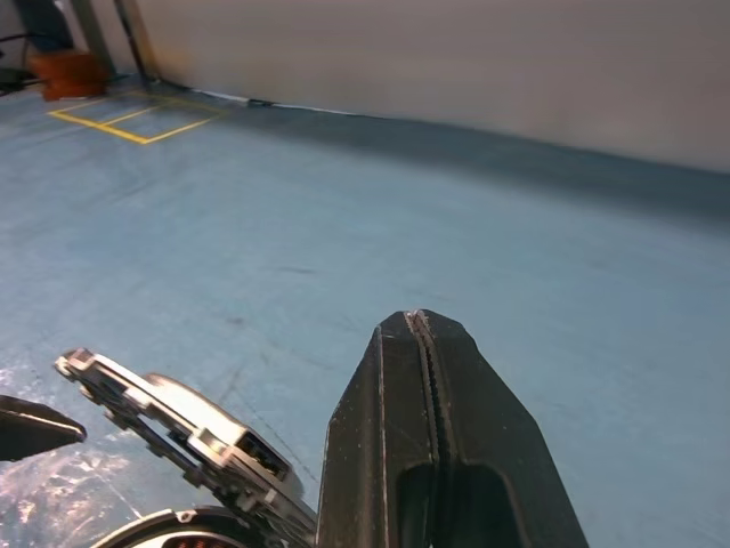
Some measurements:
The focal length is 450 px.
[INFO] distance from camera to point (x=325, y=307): 301 millimetres
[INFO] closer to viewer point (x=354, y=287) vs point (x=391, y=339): point (x=391, y=339)
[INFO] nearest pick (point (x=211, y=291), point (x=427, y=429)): point (x=427, y=429)
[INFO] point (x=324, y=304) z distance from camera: 305 millimetres
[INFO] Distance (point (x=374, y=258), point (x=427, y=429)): 288 millimetres
